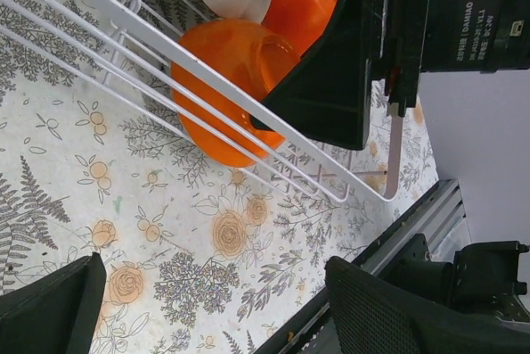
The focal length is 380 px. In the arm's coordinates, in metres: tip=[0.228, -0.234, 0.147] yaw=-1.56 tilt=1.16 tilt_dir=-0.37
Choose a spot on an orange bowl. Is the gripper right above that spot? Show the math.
Orange bowl: pixel (242, 51)
Spot straight below the gripper: (80, 262)
Error right in the picture ≈ 0.076 m
Error up in the picture ≈ 0.144 m
Picture right, in the arm's axes = (cos(yaw), sin(yaw)) = (cos(-1.56), sin(-1.56)) = (0.011, -1.000)
Picture up, in the arm's axes = (-sin(yaw), cos(yaw)) = (1.000, 0.011)
Move = error right · picture right + error up · picture up = 0.076 · (0.011, -1.000) + 0.144 · (1.000, 0.011) = (0.145, -0.074) m
Target = tip + move = (0.228, -0.234) + (0.145, -0.074) = (0.373, -0.308) m
Length of the move = √(0.145² + (-0.074)²) = 0.163 m
Lined up (within 0.02 m)? 0.163 ≥ 0.02, so no
